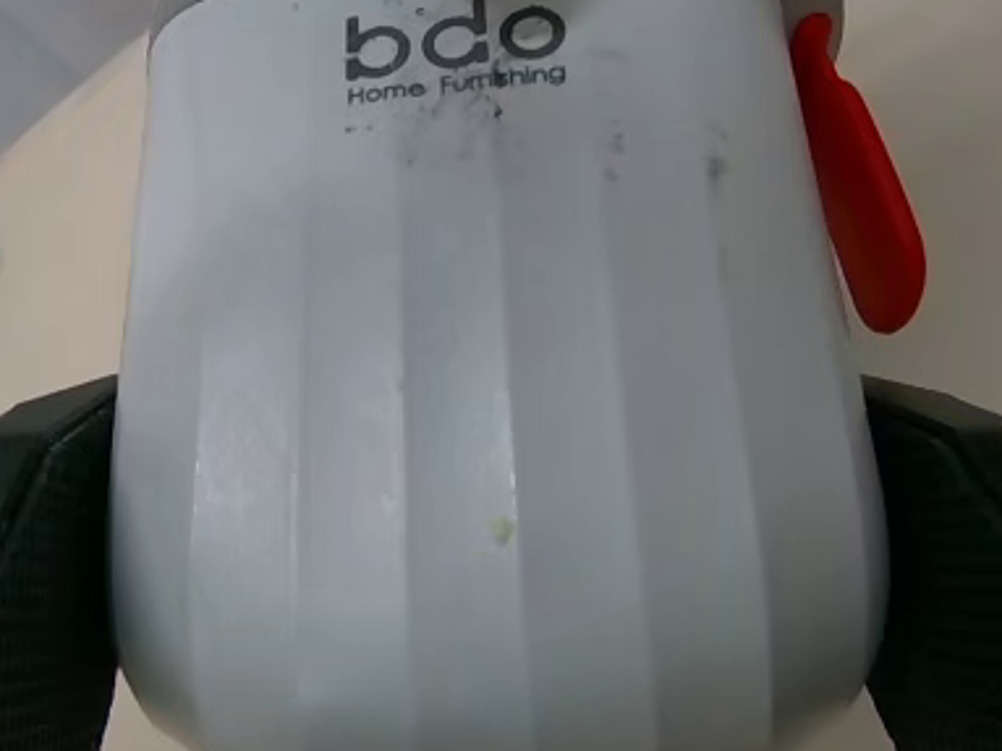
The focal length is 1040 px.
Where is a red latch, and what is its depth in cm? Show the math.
Position in the image: (846, 205)
Endpoints: (804, 19), (905, 322)
Apparent span = √((905 - 804)² + (322 - 19)²) = 319 px
Physical span ≈ 3.1 cm
Distance = focal length × physical span / apparent span = 1040 × 3.1 / 319 = 10.1 cm
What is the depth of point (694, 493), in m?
0.07
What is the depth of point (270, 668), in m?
0.07
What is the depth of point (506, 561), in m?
0.07
